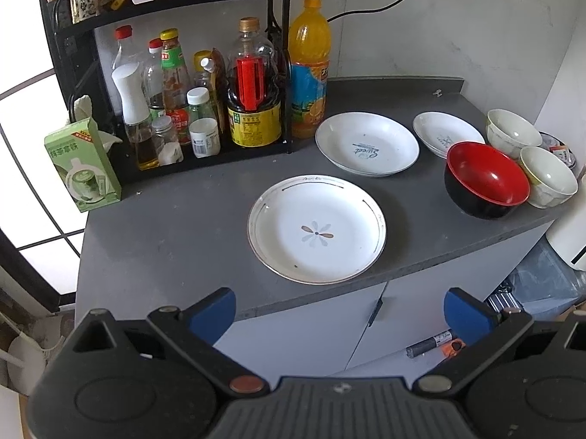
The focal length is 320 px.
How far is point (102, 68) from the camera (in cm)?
50.3
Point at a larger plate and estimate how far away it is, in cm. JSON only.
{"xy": [367, 144], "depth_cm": 65.4}
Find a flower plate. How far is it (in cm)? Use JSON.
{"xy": [317, 228], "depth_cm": 49.3}
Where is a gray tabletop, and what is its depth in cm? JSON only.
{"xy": [181, 219], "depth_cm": 48.3}
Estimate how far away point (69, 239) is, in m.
0.808
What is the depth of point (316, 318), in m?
0.517
